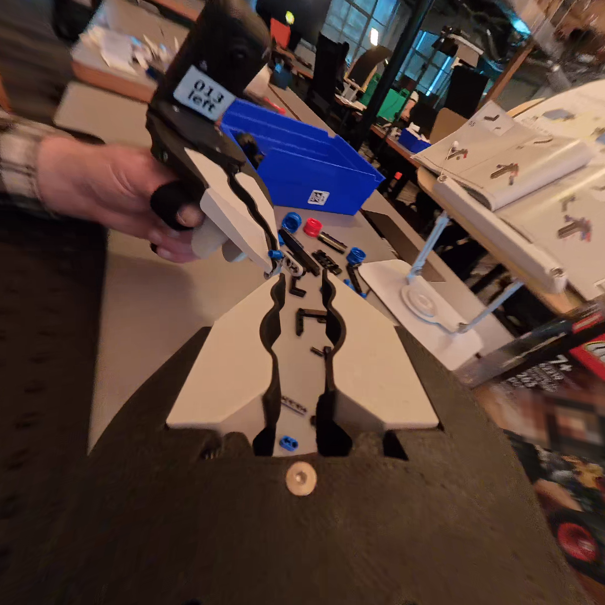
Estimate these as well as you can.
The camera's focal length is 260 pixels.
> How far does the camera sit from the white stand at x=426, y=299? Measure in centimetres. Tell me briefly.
Close to 46.5 centimeters.
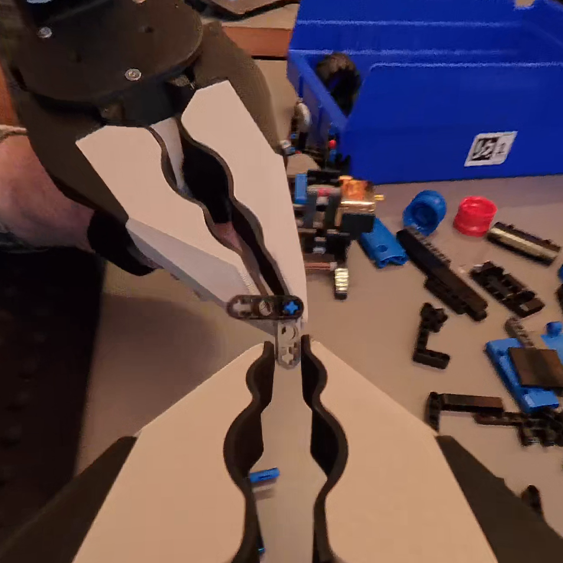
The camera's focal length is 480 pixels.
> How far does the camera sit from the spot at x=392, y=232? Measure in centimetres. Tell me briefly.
Close to 42.5 centimeters.
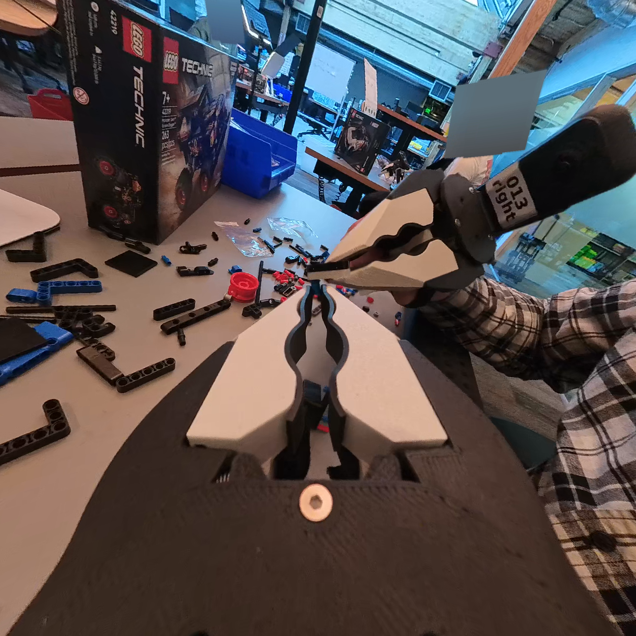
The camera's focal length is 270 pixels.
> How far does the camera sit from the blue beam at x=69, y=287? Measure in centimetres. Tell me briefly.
Close to 22.2 centimeters.
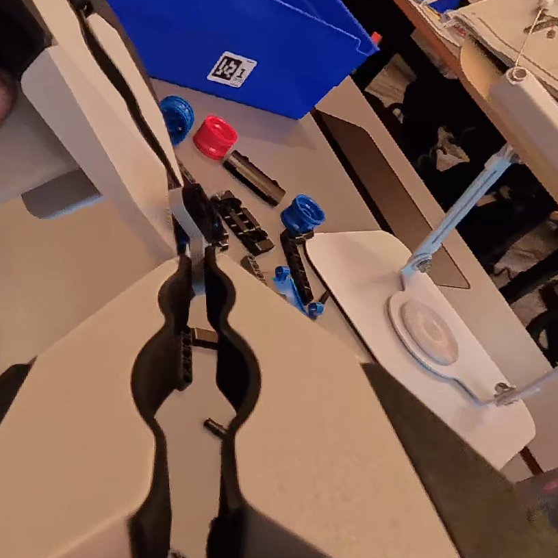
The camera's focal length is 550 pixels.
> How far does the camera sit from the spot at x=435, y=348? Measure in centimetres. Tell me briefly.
Close to 46.5 centimeters.
